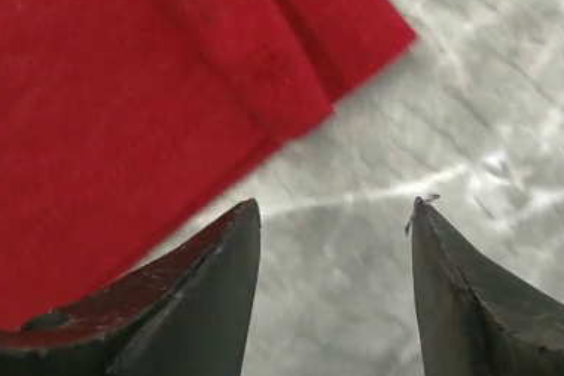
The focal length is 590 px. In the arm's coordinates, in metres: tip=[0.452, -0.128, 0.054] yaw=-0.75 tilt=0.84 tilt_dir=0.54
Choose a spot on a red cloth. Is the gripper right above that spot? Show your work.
Red cloth: pixel (115, 6)
Where the gripper would land: (299, 191)
Error right in the picture ≈ -0.054 m
Error up in the picture ≈ 0.056 m
Picture right, in the arm's axes = (cos(yaw), sin(yaw)) = (cos(-0.75), sin(-0.75)) = (0.732, -0.682)
Picture up, in the arm's axes = (-sin(yaw), cos(yaw)) = (0.682, 0.732)
Move = error right × picture right + error up × picture up = -0.054 × (0.732, -0.682) + 0.056 × (0.682, 0.732) = (-0.001, 0.078) m
Goal = tip + move = (0.452, -0.128) + (-0.001, 0.078) = (0.451, -0.050) m
Distance to move = √((-0.001)² + 0.078²) = 0.078 m
Lined up (within 0.02 m)? 0.078 ≥ 0.02, so no
